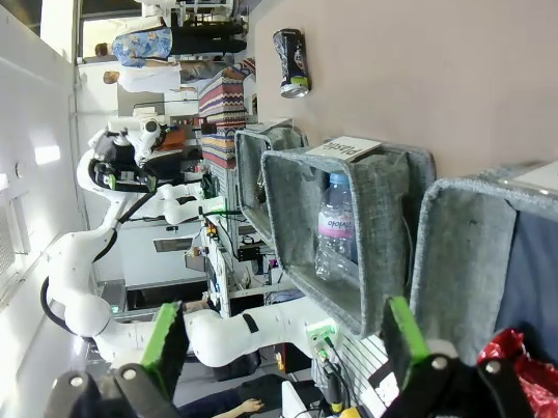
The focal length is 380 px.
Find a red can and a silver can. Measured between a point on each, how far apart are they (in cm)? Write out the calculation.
Red can: pixel (531, 381), depth ≈ 22.7 cm
Silver can: pixel (289, 60), depth ≈ 67.0 cm
Gap in the image plane ≈ 44.4 cm
Depth gap = 67.0 - 22.7 = 44.3 cm
Total distance = √(gap in the image plane² + depth gap²) = √(44.4² + 44.3²) = 62.7 cm
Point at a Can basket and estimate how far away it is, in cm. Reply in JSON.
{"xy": [464, 256], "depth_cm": 32.0}
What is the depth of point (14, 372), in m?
2.144
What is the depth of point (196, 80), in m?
4.048
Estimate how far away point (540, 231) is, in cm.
25.5
